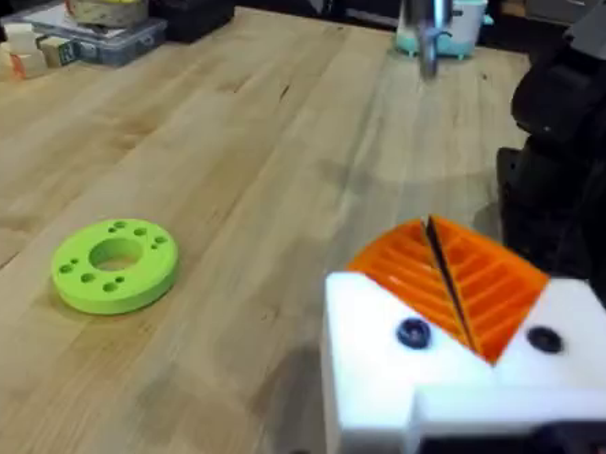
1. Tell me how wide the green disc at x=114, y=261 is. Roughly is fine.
9 cm
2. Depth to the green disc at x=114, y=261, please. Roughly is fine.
38 cm
